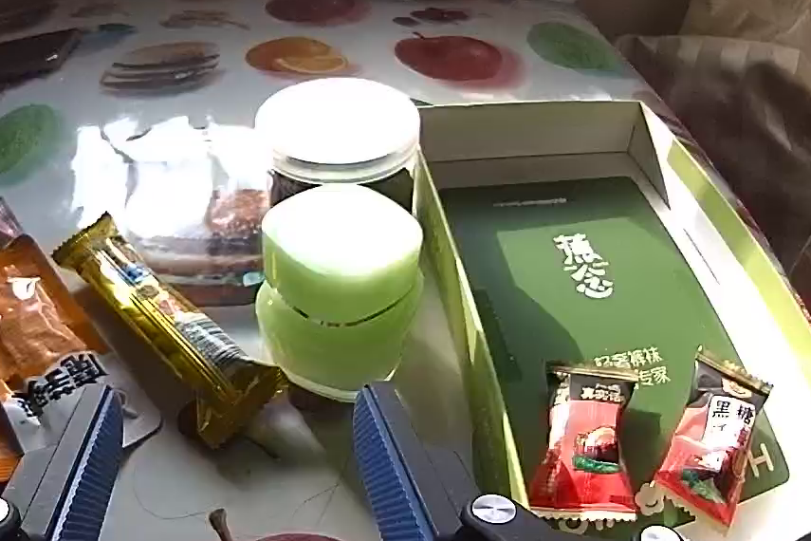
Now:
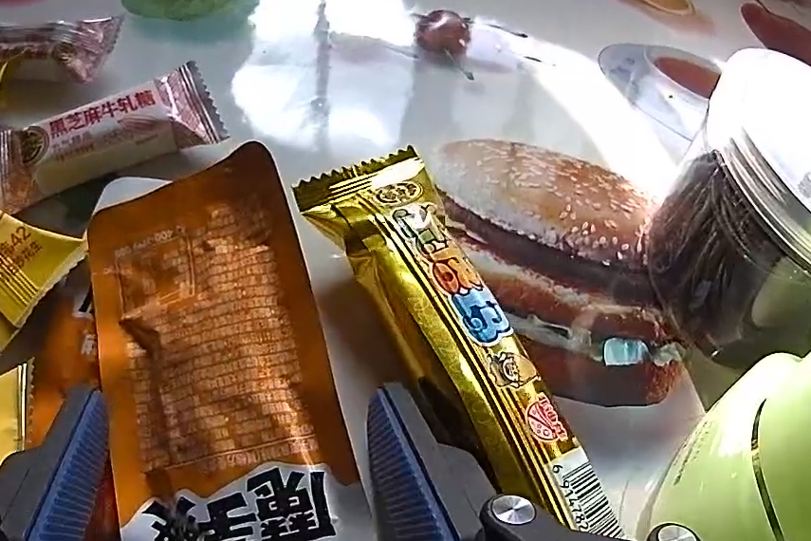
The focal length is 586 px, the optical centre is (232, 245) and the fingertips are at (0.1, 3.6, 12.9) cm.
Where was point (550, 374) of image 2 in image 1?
[204, 296]
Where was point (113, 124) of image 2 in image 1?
out of view
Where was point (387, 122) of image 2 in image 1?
[117, 204]
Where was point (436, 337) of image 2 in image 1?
[118, 287]
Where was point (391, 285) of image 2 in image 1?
[96, 276]
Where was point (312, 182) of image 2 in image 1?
[62, 246]
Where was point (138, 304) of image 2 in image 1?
out of view
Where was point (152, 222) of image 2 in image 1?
out of view
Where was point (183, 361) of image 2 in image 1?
[9, 331]
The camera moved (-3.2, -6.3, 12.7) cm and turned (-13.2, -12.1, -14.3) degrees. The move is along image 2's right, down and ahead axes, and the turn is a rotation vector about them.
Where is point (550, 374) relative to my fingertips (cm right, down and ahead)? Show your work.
In image 1: (204, 296)
Lens distortion: too large to triangulate
Estimated depth ≈ 12.5 cm
Right of the camera ≈ 7.8 cm
Down from the camera ≈ 3.1 cm
Offset = (right, down, depth) - fingertips = (7.8, 3.1, 12.5) - (0.1, 3.6, 12.9) = (7.7, -0.5, -0.4) cm
If I closed now, would that point be between the fingertips? no
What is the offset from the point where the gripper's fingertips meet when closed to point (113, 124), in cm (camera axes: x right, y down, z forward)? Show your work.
In image 1: out of view, so can't triangulate
Estimated depth ≈ 17.0 cm
Right of the camera ≈ -3.6 cm
Down from the camera ≈ -3.6 cm
Offset = (right, down, depth) - fingertips = (-3.6, -3.6, 17.0) - (0.1, 3.6, 12.9) = (-3.7, -7.2, 4.1) cm
If I closed now, would that point be between the fingertips? no
